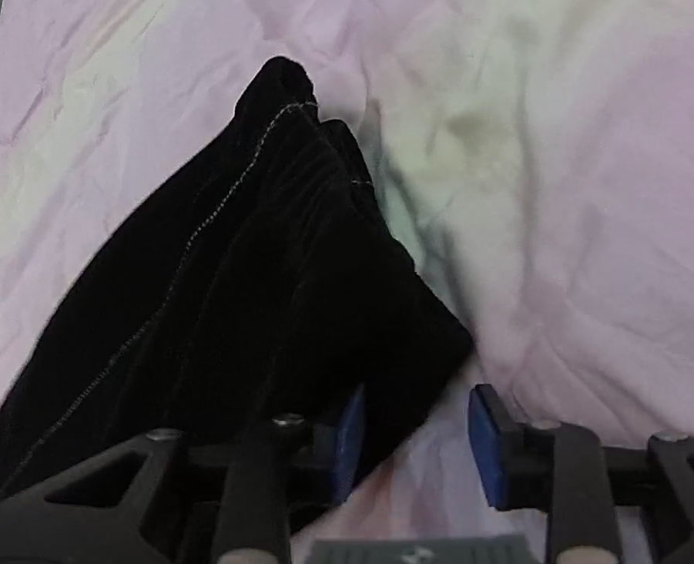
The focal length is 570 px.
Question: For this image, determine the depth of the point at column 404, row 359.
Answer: 0.145 metres

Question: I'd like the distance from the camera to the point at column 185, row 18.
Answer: 0.374 metres

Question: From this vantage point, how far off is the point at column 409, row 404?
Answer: 0.144 metres

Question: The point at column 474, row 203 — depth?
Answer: 0.182 metres

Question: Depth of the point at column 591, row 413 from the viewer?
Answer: 0.127 metres

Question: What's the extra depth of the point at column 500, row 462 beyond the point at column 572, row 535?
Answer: 0.032 metres

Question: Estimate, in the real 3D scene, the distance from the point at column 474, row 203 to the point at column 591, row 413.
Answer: 0.082 metres

